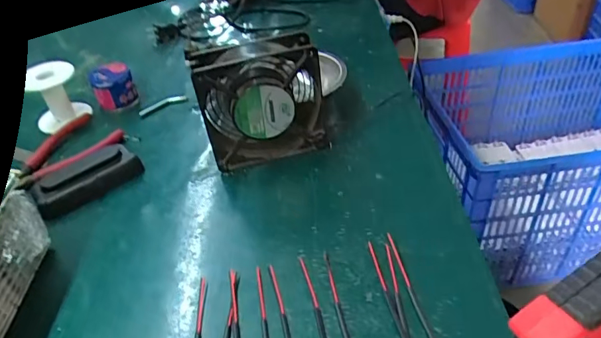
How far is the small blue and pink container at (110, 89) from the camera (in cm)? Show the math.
Opposite edges: (105, 64), (121, 110)
Physical size ≈ 6.4 cm
Apparent size = √((121 − 105)² + (110 − 64)²) = 49 px
Focal length ≈ 470 px
Distance from the camera = focal length × physical size / apparent size = 470 × 6.4 / 49 = 61.4 cm
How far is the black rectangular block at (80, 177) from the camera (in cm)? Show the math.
Opposite edges: (36, 205), (136, 155)
Physical size ≈ 11.5 cm
Apparent size = √((136 − 36)² + (205 − 155)²) = 112 px
Distance from the camera = focal length × physical size / apparent size = 470 × 11.5 / 112 = 48.3 cm
